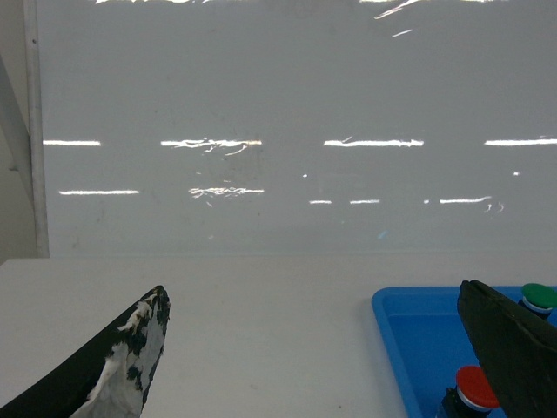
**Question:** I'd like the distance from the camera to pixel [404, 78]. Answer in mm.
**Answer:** 576 mm.

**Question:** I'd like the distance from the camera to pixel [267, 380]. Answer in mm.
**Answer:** 392 mm.

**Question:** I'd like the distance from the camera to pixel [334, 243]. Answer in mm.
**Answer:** 624 mm.

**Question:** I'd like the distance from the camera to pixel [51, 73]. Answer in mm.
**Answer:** 562 mm.

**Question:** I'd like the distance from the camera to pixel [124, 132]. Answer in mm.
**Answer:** 580 mm.

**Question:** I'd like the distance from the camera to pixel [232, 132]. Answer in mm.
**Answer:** 583 mm.

